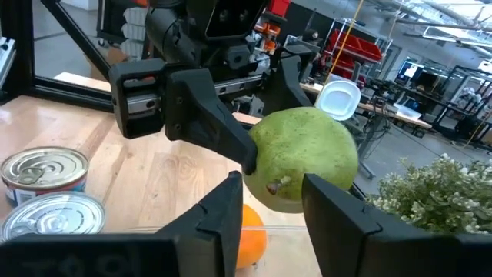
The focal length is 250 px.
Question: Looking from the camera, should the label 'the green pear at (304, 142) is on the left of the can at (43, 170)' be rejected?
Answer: yes

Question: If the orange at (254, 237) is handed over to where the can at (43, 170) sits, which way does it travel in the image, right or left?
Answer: left

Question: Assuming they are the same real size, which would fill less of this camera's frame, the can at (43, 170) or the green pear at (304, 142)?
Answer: the can

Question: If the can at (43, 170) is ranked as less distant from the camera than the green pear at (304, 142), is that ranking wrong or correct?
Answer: wrong

